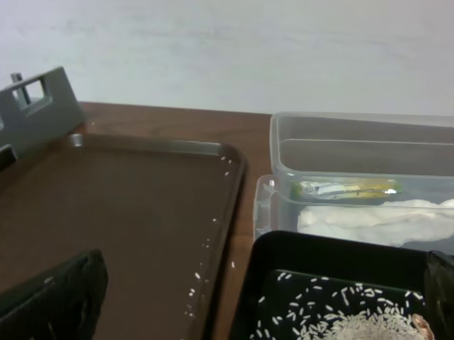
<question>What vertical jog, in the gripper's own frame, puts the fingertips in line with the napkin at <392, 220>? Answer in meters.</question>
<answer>Down by 0.124 m</answer>
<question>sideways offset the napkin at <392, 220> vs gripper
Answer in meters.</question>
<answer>Right by 0.137 m</answer>
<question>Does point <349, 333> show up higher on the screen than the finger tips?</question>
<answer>No</answer>
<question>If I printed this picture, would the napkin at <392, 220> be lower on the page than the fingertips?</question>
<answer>No</answer>
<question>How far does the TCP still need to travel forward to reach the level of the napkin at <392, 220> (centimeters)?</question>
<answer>20.7 cm</answer>
